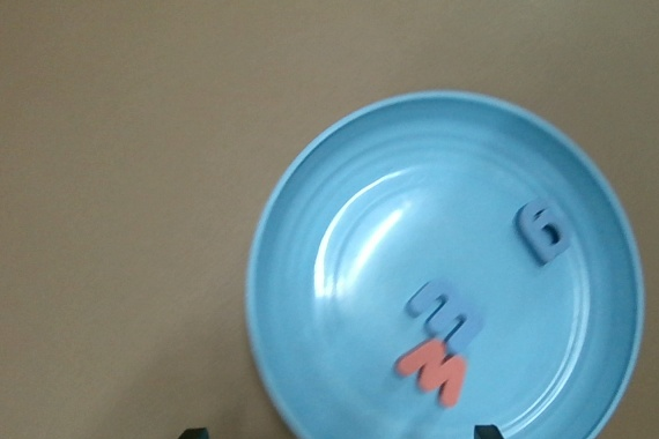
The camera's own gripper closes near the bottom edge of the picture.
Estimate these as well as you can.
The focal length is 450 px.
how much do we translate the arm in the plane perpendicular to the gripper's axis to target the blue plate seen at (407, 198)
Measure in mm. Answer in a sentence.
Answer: The lateral and vertical move bringing the gripper in line with the blue plate is 30 mm right and 89 mm up.
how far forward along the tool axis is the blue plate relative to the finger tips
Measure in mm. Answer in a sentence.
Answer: Along where the gripper points, the separation between its tips and the blue plate is 85 mm.
